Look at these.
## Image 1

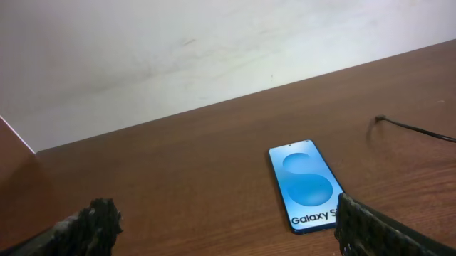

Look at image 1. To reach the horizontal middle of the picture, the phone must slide left.
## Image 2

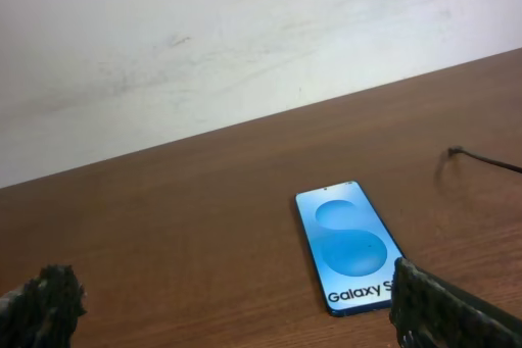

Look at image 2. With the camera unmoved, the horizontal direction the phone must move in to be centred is left.
